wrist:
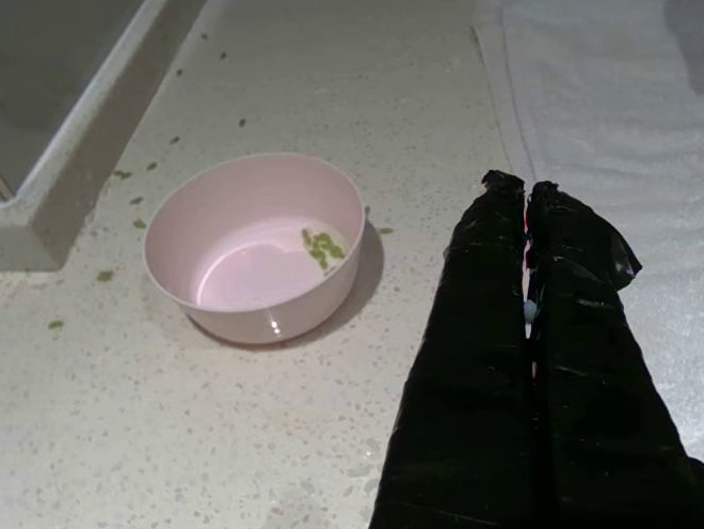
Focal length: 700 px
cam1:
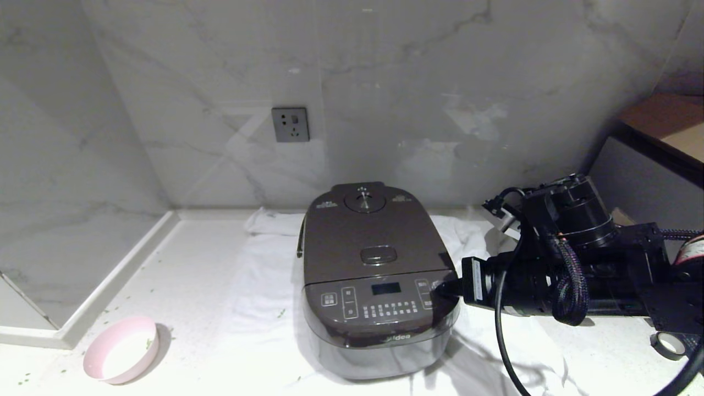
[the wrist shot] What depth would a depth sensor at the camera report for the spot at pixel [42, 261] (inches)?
17.4 inches
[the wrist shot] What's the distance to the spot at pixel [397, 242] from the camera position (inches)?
16.7 inches
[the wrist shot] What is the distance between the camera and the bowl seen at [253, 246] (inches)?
17.0 inches
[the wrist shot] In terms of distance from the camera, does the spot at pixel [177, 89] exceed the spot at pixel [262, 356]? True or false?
True
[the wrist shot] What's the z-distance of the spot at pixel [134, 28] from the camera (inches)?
21.8 inches
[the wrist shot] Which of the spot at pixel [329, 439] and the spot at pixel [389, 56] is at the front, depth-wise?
The spot at pixel [329, 439]
